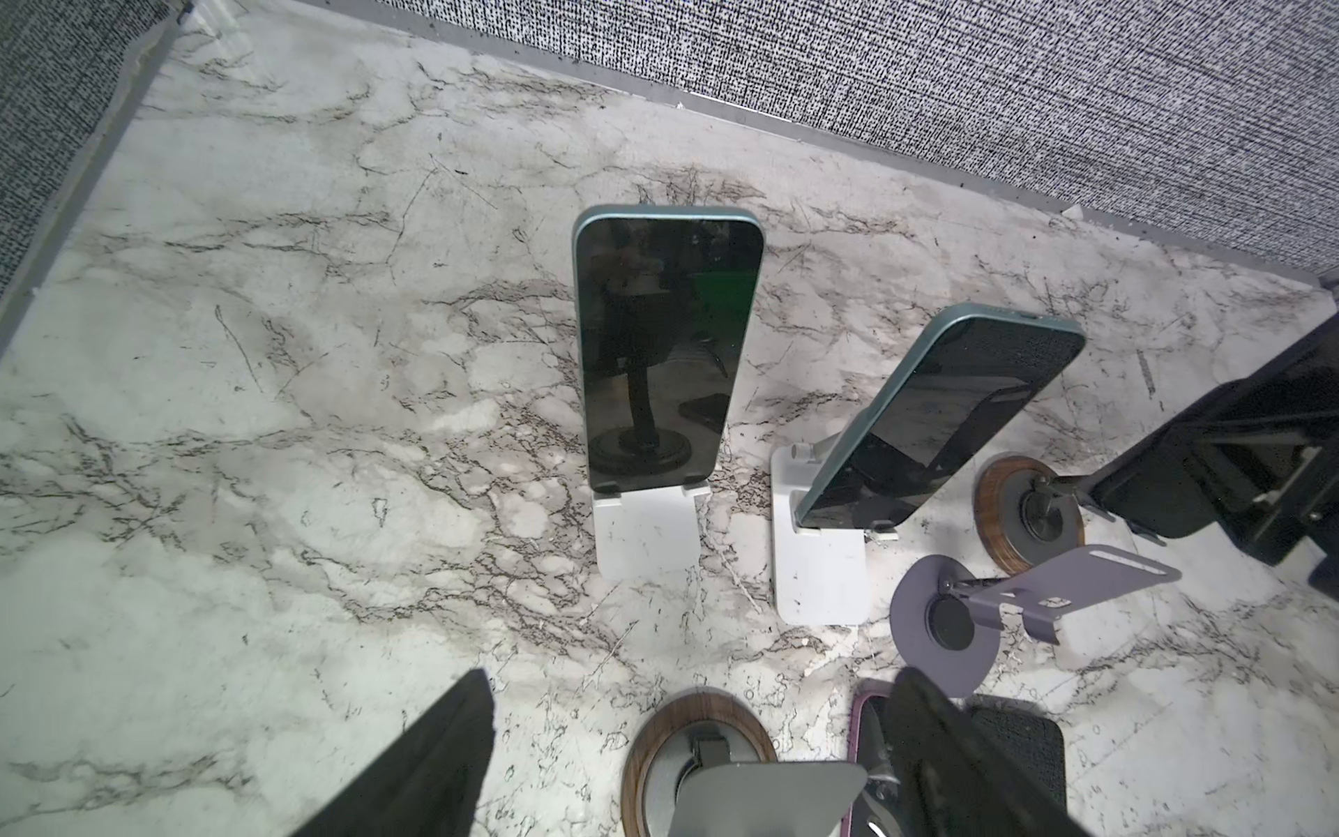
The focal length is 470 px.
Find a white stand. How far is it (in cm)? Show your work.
Location: (648, 542)
Endpoints: (596, 540), (697, 527)
Apparent size = sqrt((697 - 596)^2 + (540 - 527)^2) = 102 px
Physical size: about 6.5 cm
Depth = focal length * physical size / apparent size = 470 * 6.5 / 102 = 30.0 cm
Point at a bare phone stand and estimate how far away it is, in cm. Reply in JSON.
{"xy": [946, 623], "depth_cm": 32.1}
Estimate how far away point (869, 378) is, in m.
0.36
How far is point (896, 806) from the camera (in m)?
0.28
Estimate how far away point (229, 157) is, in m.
0.31
